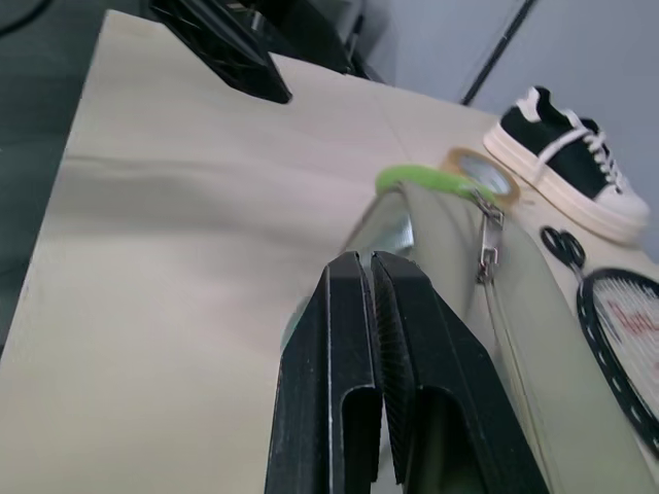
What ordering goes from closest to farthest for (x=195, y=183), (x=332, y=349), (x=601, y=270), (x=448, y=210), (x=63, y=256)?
(x=332, y=349), (x=448, y=210), (x=63, y=256), (x=195, y=183), (x=601, y=270)

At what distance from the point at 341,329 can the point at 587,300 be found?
466 mm

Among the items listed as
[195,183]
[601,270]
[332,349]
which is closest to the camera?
[332,349]

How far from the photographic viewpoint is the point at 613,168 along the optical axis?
55.6 centimetres

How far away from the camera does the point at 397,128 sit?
58.8 centimetres

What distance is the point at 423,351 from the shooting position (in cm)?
6.3

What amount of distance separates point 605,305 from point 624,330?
0.034m

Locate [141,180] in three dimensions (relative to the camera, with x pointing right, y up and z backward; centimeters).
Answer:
(-15.7, 5.6, -34.7)

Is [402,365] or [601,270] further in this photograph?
[601,270]

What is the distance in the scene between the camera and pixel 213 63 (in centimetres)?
18.8

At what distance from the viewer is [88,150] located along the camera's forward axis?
351 millimetres

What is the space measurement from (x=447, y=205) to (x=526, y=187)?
53.5 centimetres

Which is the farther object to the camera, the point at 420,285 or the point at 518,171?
the point at 518,171

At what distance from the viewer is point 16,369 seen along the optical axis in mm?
214

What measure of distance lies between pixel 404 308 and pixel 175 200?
12.29 inches

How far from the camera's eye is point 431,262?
128 millimetres

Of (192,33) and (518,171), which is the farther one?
(518,171)

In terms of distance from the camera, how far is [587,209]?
567mm

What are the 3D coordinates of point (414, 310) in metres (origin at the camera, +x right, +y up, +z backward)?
(0.015, -0.011, -0.070)

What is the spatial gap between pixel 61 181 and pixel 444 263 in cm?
31.4

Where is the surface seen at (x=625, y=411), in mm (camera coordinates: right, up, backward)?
(265, -145, -355)

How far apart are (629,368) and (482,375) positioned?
0.449 meters

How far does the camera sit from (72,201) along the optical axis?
0.307m
